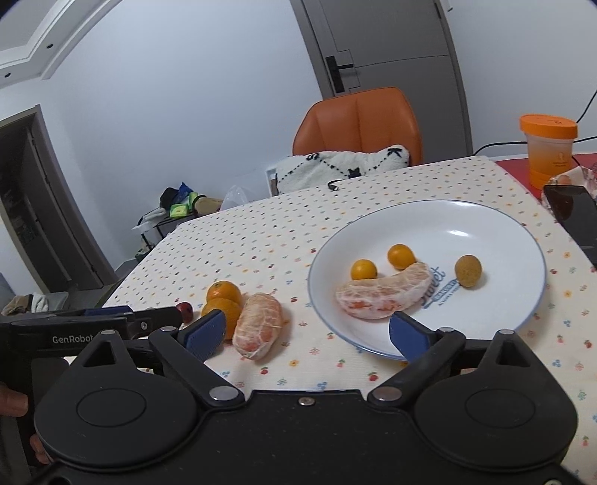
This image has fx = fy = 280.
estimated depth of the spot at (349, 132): 36.7in
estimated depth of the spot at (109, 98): 62.9in
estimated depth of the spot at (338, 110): 36.5in
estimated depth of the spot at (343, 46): 52.1in
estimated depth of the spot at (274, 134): 66.4in
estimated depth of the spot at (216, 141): 68.7in
